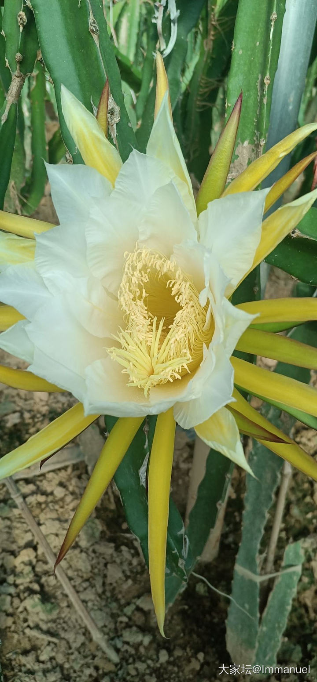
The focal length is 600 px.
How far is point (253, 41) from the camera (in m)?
0.364
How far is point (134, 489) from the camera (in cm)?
39.6
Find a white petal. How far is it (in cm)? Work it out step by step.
Position in the image: (123, 217)
Edge pixels: (97, 275), (149, 157)
Size in pixels = sqrt((149 - 97)^2 + (275 - 157)^2) = 129 px
Actual size ≈ 6.5 cm
Depth = focal length * actual size / size in pixels = 600 * 6.5 / 129 = 30.2 cm
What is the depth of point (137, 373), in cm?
31.6
